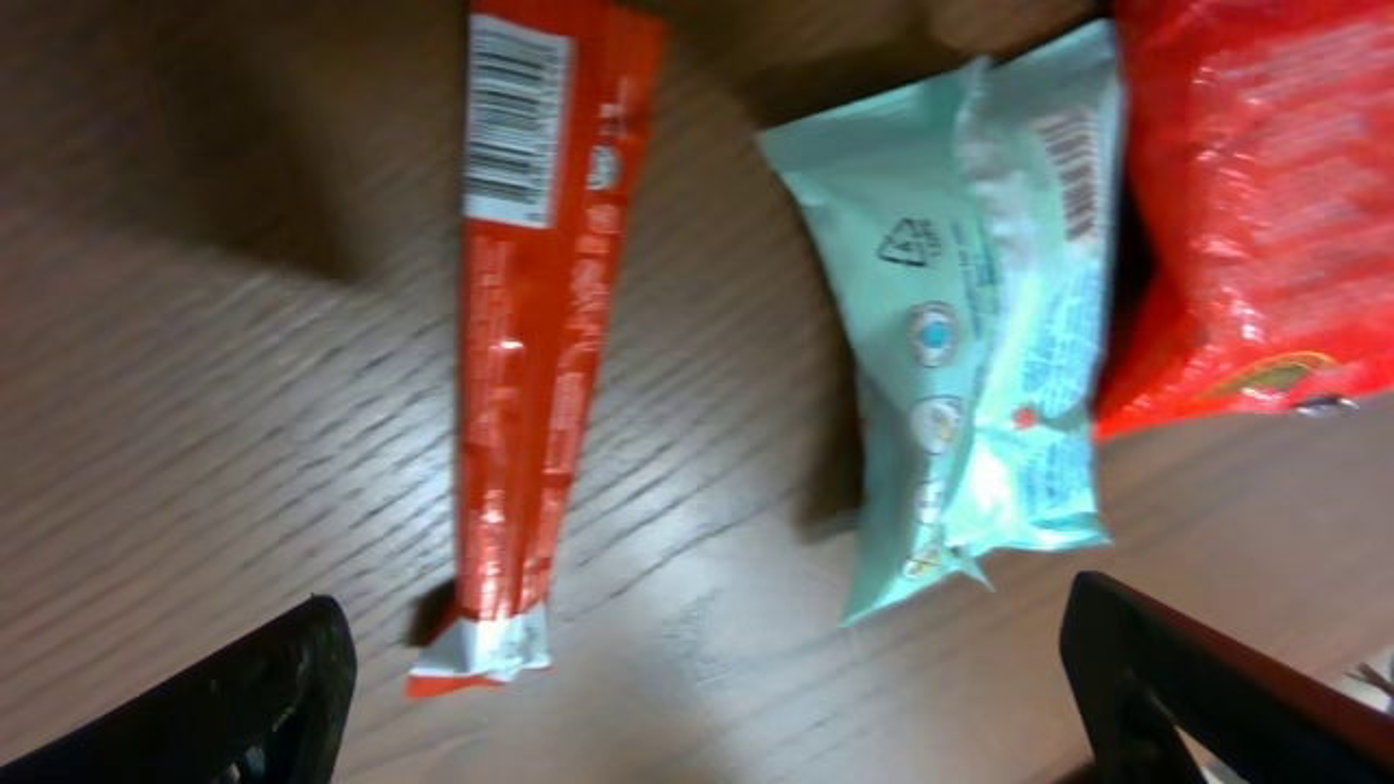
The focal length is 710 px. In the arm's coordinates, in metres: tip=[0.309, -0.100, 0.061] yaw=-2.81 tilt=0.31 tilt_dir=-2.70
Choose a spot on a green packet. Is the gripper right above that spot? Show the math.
Green packet: at (950, 177)
Where the gripper would land: (594, 425)
Gap right in the picture ≈ 0.069 m
Gap up in the picture ≈ 0.054 m
Picture right, in the arm's axes = (cos(yaw), sin(yaw)) = (cos(-2.81), sin(-2.81)) = (-0.946, -0.326)
Picture up, in the arm's axes = (-sin(yaw), cos(yaw)) = (0.326, -0.946)
Move = gap right × picture right + gap up × picture up = 0.069 × (-0.946, -0.326) + 0.054 × (0.326, -0.946) = (-0.048, -0.074) m
New position = tip + move = (0.309, -0.100) + (-0.048, -0.074) = (0.261, -0.174) m
Distance to move = √((-0.048)² + (-0.074)²) = 0.088 m
Lined up (within 0.02 m)? 0.088 ≥ 0.02, so no
